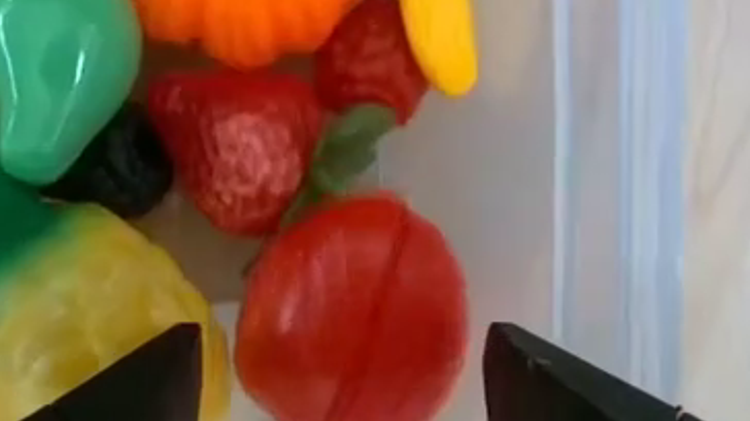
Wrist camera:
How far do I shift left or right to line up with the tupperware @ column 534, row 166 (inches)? 1.9 in to the right
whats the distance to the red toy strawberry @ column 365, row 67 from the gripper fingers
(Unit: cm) 5.2 cm
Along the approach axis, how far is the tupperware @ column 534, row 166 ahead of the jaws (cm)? 5.4 cm
